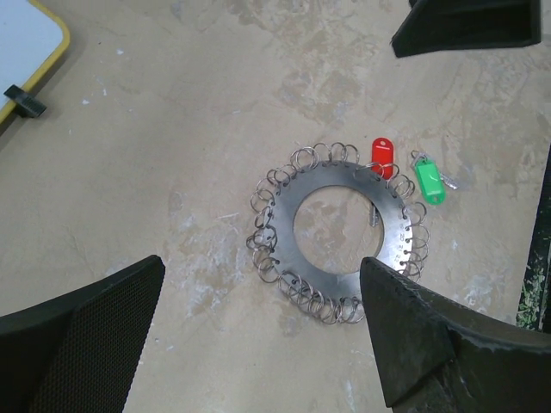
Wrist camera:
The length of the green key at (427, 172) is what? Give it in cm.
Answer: ~4.7 centimetres
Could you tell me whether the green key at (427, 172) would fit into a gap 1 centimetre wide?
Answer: nope
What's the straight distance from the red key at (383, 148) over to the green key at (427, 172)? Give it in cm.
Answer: ~5.0 centimetres
